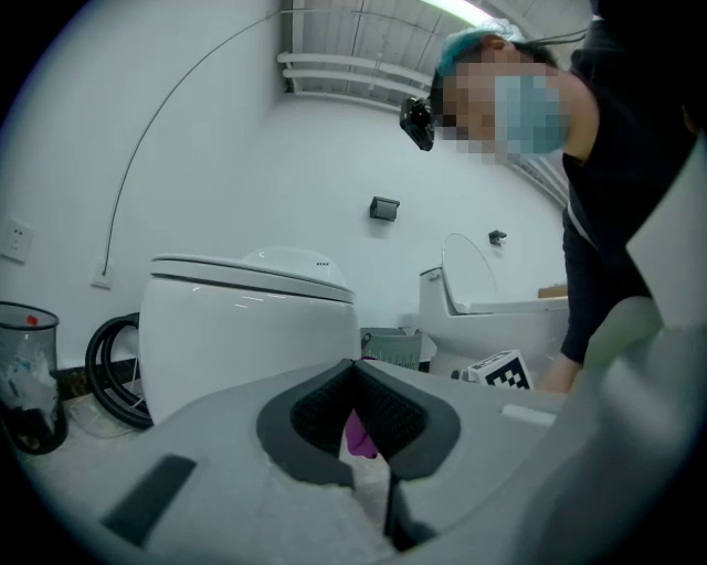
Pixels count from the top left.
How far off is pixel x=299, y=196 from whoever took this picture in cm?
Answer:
101.6 cm
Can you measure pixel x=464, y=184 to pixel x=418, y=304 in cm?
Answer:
128.2 cm
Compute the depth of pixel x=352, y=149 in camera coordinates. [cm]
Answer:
115.8 cm
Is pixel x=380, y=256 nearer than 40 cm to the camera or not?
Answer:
No
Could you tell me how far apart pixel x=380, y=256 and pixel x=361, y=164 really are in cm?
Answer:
75.7 cm
